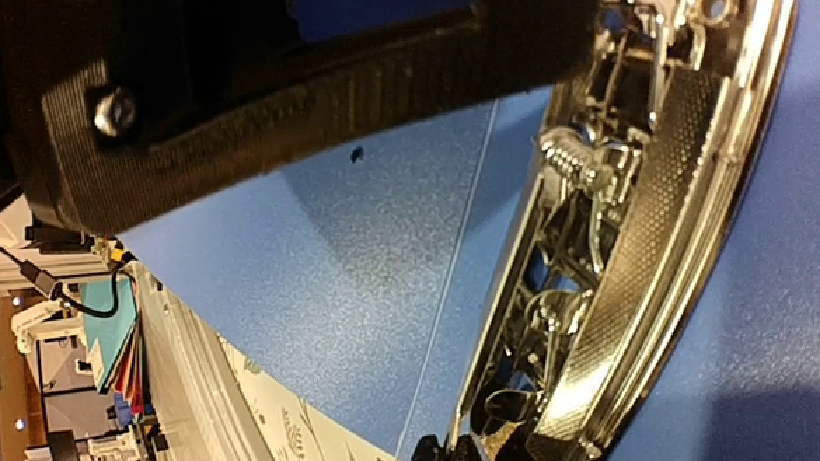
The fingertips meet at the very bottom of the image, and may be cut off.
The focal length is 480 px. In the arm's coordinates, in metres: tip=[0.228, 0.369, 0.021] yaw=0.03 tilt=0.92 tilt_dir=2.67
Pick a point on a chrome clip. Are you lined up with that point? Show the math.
Chrome clip: at (648, 143)
Where the gripper would land if lowered straight down: (459, 447)
Offset right in the picture ≈ 0.037 m
Offset up in the picture ≈ 0.062 m
Picture right, in the arm's axes = (cos(yaw), sin(yaw)) = (cos(0.03), sin(0.03)) = (1.000, 0.030)
Picture up, in the arm's axes = (-sin(yaw), cos(yaw)) = (-0.030, 1.000)
Move = offset right · picture right + offset up · picture up = 0.037 · (1.000, 0.030) + 0.062 · (-0.030, 1.000) = (0.035, 0.063) m
Goal = tip + move = (0.228, 0.369) + (0.035, 0.063) = (0.263, 0.432) m
Distance to move = √(0.035² + 0.063²) = 0.072 m
Lined up (within 0.02 m)? 0.072 ≥ 0.02, so no
